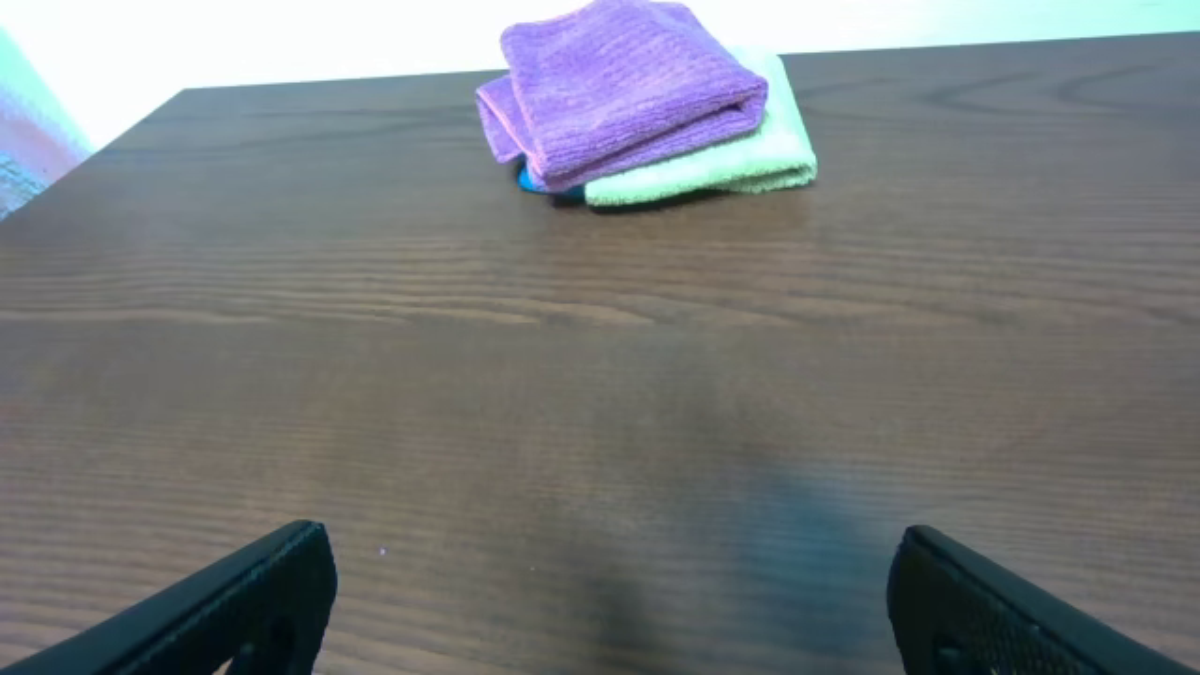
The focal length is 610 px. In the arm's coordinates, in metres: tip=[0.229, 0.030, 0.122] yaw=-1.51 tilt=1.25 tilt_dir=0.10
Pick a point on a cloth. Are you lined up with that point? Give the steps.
Cloth: at (623, 92)
Where the gripper would land, going straight down: below the picture
Gap right in the picture ≈ 0.004 m
Gap up in the picture ≈ 0.315 m
Picture right, in the arm's axes = (cos(yaw), sin(yaw)) = (cos(-1.51), sin(-1.51)) = (0.061, -0.998)
Picture up, in the arm's axes = (-sin(yaw), cos(yaw)) = (0.998, 0.061)
Move = gap right × picture right + gap up × picture up = 0.004 × (0.061, -0.998) + 0.315 × (0.998, 0.061) = (0.315, 0.015) m
Goal = tip + move = (0.229, 0.030) + (0.315, 0.015) = (0.544, 0.045) m
Length of the move = √(0.315² + 0.015²) = 0.315 m
Lined up (within 0.02 m)? 0.315 ≥ 0.02, so no
